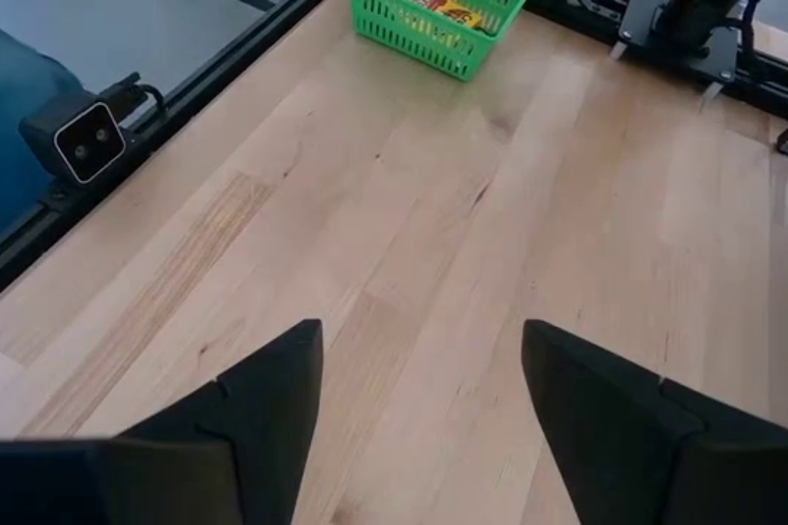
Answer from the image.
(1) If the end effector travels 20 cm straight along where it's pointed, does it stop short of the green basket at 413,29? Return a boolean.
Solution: true
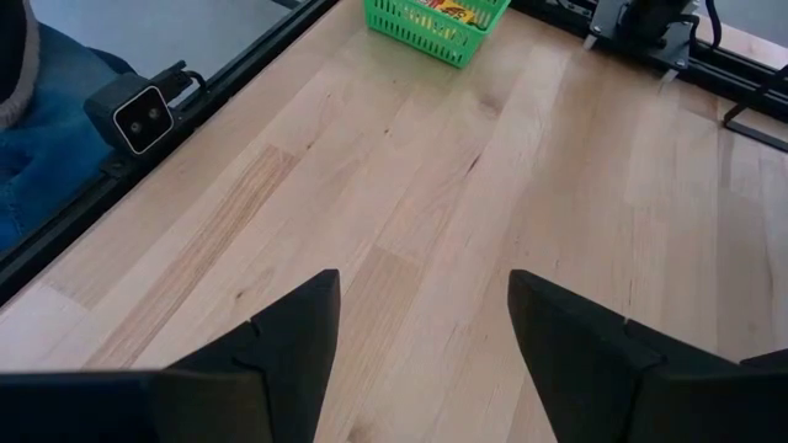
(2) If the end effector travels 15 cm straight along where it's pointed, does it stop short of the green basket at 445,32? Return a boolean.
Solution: true
